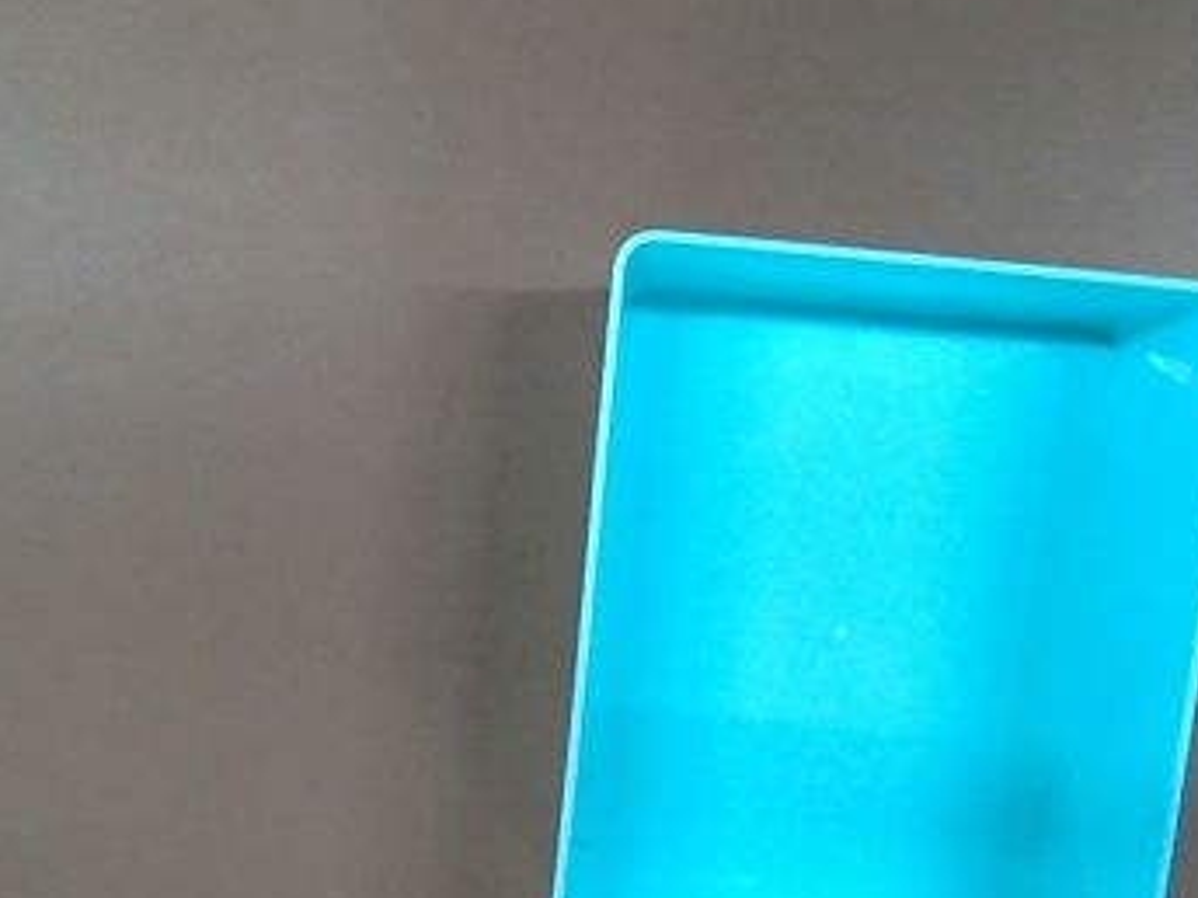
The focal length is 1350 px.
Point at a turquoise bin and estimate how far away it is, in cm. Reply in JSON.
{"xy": [914, 489], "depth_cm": 61.4}
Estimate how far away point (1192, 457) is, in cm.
55.1
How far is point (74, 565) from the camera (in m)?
0.626
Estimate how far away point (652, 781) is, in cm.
63.1
